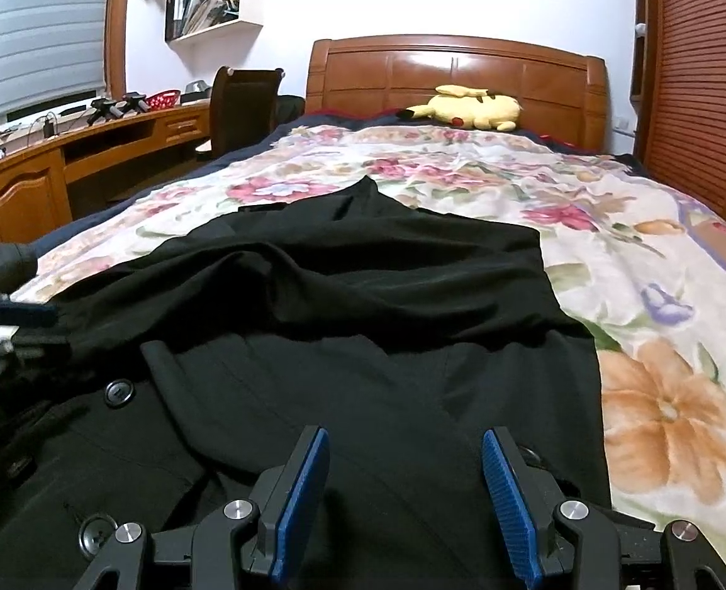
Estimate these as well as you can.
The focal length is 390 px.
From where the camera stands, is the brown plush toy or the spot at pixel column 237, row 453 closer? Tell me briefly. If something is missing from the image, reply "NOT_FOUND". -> NOT_FOUND
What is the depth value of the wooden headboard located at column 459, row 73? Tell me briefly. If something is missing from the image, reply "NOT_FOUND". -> The camera is 60.1 in from the wooden headboard located at column 459, row 73.
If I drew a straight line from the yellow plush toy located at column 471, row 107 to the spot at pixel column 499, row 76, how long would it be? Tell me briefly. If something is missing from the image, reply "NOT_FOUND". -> Somewhere around 11.3 in.
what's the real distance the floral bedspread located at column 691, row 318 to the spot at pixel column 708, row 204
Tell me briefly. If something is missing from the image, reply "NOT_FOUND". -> Approximately 30.8 in.
